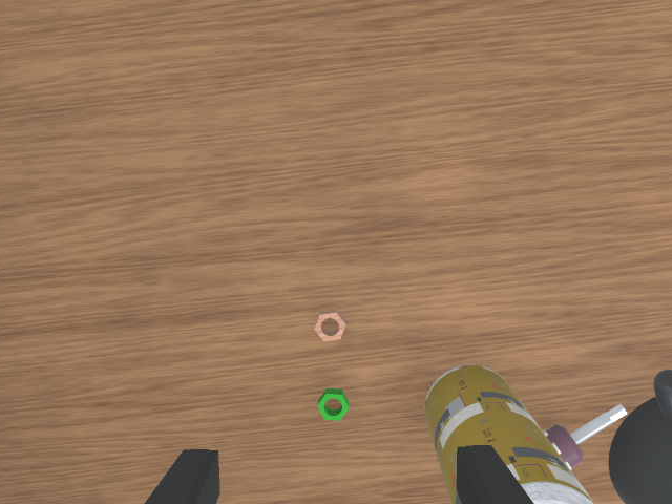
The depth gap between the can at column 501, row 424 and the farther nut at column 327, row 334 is 7.5 cm.
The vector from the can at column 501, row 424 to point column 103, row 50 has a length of 28.2 cm.
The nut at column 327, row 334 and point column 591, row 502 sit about 16.3 cm from each other.
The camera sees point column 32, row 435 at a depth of 34.8 cm.
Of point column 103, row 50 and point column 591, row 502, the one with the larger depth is point column 103, row 50.
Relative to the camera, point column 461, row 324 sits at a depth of 33.1 cm.
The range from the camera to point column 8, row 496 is 35.4 cm.
